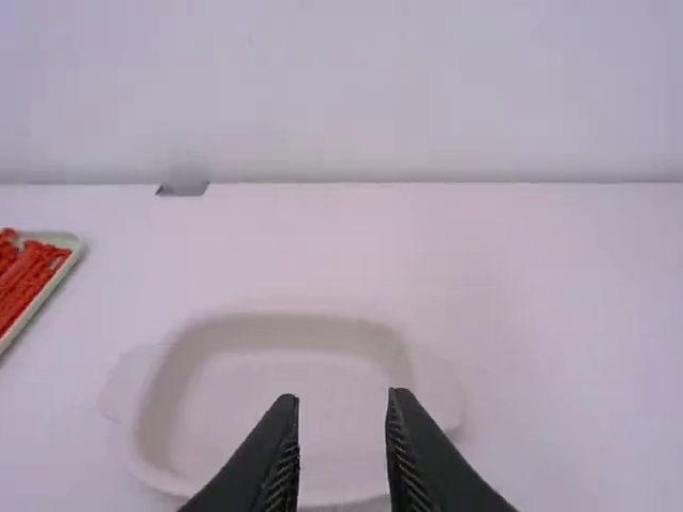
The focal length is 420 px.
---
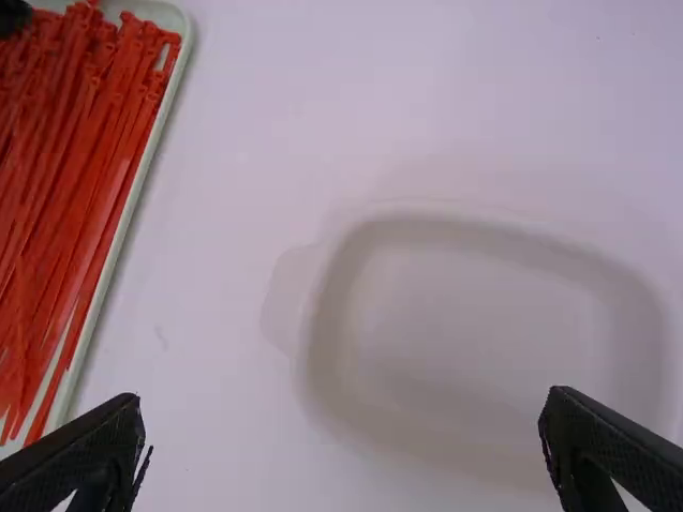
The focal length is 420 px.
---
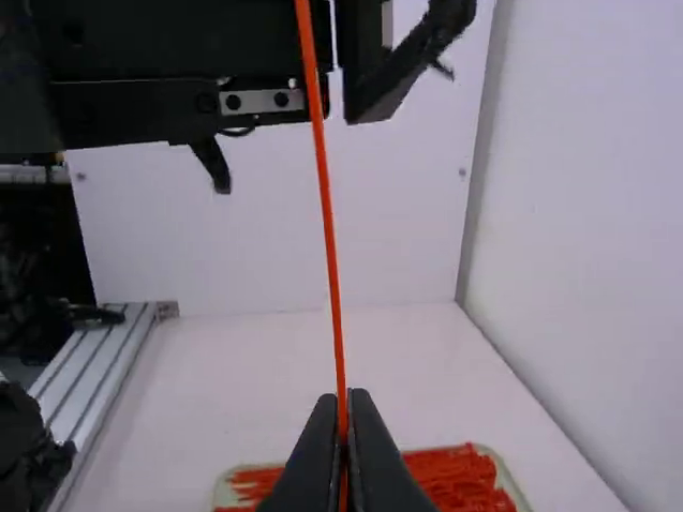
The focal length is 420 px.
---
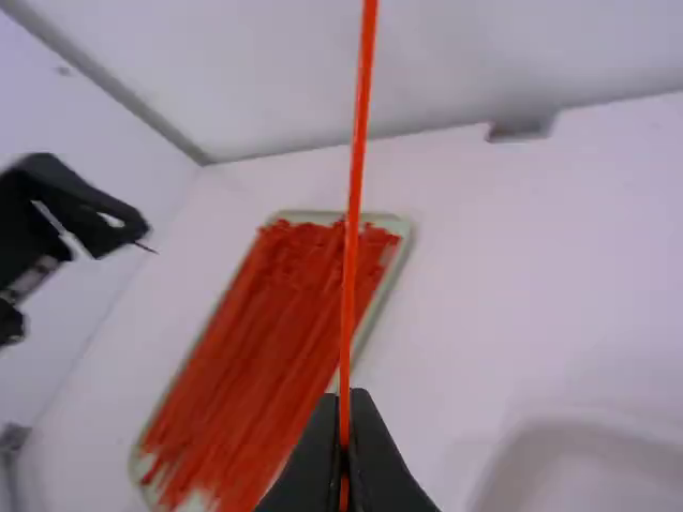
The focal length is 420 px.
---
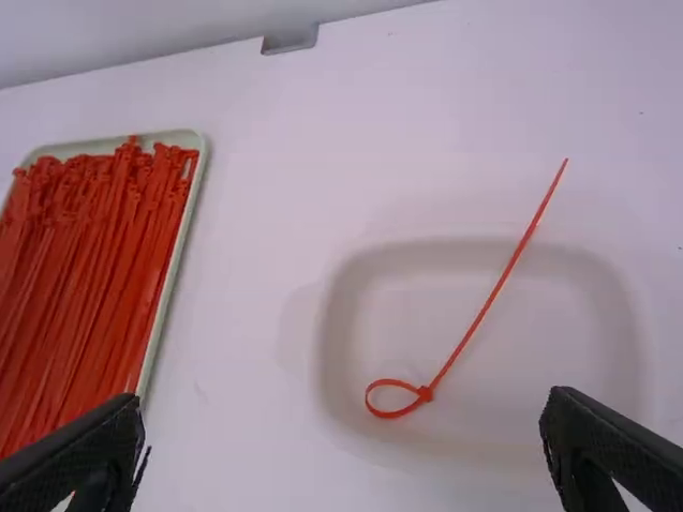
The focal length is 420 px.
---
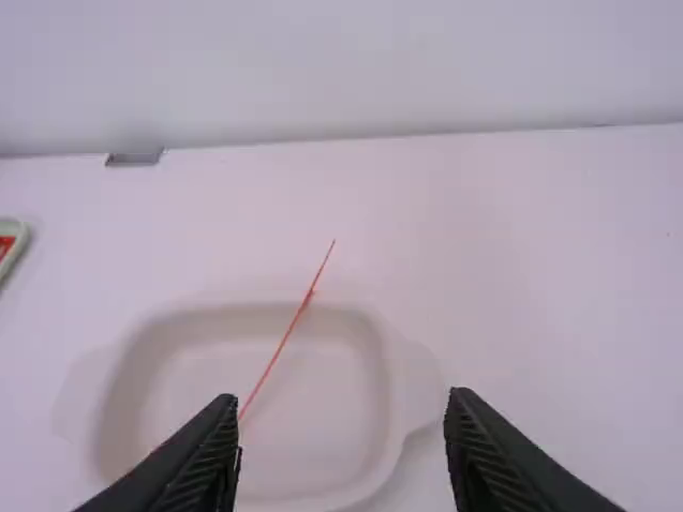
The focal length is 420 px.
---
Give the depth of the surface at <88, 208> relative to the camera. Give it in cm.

roughly 44.8 cm

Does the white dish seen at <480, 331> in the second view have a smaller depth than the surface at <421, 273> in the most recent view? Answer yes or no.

yes

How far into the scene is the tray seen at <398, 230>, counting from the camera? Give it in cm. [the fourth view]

roughly 42.8 cm

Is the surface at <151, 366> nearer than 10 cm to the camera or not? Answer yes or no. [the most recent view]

no

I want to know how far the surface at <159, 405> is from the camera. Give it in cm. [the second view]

roughly 28.0 cm

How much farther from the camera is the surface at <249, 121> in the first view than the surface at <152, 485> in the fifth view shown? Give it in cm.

21.7 cm

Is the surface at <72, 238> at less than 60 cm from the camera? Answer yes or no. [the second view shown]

yes

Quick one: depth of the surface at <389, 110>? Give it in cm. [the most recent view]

roughly 50.7 cm

